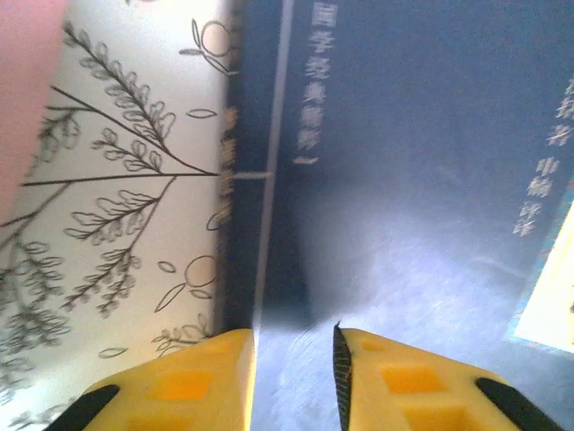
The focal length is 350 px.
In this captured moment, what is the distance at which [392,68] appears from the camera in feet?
0.30

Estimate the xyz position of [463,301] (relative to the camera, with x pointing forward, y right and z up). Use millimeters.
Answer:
(113, 56, -28)

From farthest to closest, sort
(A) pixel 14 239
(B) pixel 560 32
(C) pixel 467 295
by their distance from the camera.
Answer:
(C) pixel 467 295 → (B) pixel 560 32 → (A) pixel 14 239

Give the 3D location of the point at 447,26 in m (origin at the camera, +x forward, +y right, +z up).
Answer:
(0.090, 0.041, 0.049)

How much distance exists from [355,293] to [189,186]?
0.06 metres

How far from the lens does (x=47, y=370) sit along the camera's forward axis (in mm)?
75

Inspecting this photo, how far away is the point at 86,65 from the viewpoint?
6.3cm

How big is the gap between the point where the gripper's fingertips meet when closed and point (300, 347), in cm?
1.4

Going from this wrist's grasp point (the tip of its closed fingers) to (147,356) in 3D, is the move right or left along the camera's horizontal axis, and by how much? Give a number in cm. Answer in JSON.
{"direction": "left", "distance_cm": 3.8}

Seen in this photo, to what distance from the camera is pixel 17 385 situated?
7.3 centimetres

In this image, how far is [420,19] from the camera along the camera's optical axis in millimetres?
88

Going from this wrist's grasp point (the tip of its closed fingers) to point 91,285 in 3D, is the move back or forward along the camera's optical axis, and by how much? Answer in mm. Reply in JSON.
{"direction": "back", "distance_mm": 18}

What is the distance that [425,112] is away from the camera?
96 millimetres

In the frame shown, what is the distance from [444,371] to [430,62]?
75 mm

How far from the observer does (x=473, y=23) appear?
0.297ft

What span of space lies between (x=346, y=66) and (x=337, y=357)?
2.92 inches

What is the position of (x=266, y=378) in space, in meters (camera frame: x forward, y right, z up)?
(0.109, -0.007, -0.051)

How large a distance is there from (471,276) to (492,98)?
0.05 metres

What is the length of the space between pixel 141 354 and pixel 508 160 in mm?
113

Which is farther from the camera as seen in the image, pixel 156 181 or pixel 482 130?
pixel 482 130

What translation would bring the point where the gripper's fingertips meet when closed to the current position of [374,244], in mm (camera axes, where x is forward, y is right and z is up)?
(8, 23, 26)

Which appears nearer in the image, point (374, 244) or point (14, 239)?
point (14, 239)

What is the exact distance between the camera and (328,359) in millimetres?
111

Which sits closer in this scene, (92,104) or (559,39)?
(92,104)

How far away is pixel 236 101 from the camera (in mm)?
81

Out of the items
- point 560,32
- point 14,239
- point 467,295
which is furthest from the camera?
point 467,295
